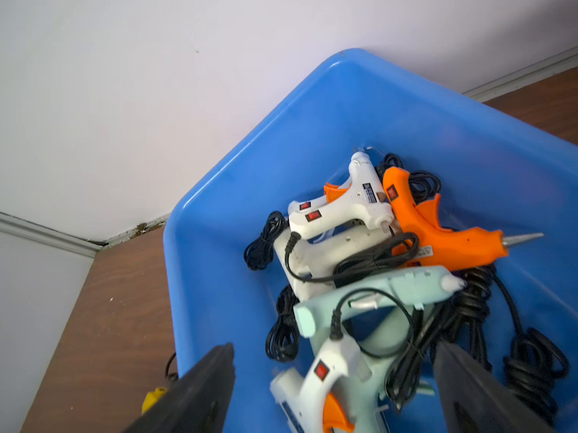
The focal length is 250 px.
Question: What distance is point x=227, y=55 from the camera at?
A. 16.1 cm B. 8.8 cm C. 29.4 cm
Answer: C

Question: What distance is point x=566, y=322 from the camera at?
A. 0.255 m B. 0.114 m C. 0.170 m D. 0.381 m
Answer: C

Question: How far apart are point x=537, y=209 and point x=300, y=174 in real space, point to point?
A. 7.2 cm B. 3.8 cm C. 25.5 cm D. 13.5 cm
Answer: C

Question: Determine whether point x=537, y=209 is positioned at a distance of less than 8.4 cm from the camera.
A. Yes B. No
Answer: B

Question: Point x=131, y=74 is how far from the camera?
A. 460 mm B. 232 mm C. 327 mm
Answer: C

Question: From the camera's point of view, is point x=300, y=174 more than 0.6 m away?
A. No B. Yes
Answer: A

